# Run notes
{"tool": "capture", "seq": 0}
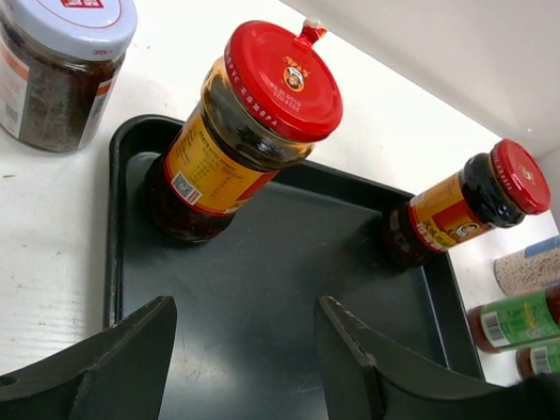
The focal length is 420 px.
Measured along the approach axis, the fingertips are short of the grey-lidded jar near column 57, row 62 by twelve centimetres.
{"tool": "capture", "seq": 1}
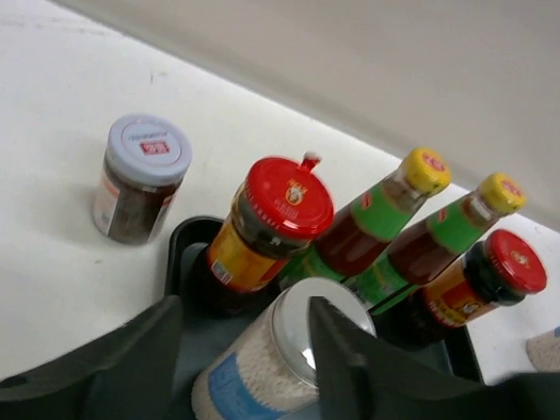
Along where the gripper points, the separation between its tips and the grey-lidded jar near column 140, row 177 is fifteen centimetres.
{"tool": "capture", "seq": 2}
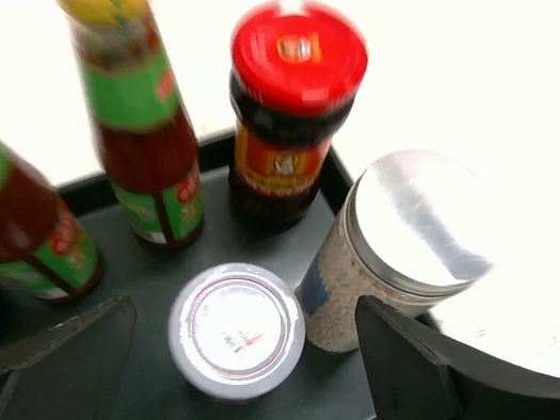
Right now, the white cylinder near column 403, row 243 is six centimetres from the gripper tips.
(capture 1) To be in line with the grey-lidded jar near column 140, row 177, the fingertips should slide eight centimetres left.
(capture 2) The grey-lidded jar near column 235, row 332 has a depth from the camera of eighteen centimetres.
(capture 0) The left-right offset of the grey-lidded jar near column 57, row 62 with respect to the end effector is nine centimetres left.
